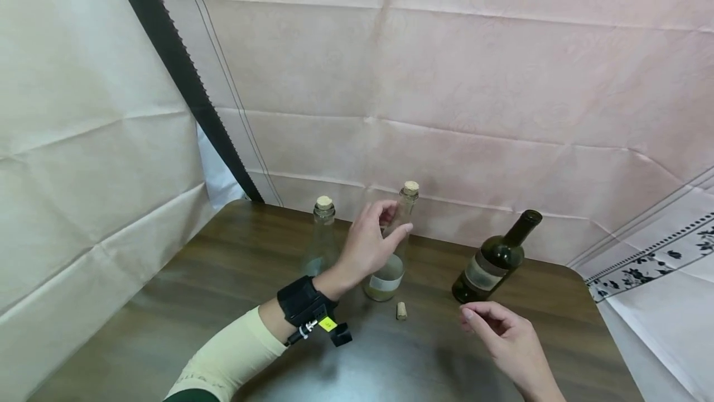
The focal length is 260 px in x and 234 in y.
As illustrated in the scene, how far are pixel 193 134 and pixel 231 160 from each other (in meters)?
0.102

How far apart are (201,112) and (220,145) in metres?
0.094

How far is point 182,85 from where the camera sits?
47.2cm

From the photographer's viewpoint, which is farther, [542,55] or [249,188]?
[249,188]

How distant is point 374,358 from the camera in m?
0.493

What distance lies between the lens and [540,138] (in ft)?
1.502

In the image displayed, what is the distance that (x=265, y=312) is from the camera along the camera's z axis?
0.356m

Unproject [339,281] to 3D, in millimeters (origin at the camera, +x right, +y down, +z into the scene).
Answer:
(-27, 121, 359)

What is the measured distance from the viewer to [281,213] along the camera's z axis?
0.797m

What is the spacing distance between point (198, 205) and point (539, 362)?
739 millimetres

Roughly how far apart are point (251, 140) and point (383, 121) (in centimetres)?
28.9

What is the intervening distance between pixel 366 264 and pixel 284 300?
0.400 feet

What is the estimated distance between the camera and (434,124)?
0.475 metres

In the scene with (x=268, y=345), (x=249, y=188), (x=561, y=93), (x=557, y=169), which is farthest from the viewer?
(x=249, y=188)

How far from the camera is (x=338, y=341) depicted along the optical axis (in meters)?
0.358

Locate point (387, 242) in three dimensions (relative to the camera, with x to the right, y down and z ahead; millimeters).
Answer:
(42, 67, 384)

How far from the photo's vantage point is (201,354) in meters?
0.340

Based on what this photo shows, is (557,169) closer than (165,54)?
No

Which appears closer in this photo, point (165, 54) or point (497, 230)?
point (165, 54)

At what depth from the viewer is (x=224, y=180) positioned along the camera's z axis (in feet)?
2.360

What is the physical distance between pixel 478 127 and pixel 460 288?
38.7cm

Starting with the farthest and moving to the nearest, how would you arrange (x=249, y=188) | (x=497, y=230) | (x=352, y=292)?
(x=249, y=188)
(x=497, y=230)
(x=352, y=292)

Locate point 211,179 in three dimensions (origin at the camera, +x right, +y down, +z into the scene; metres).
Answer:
(-0.376, -0.061, 0.676)
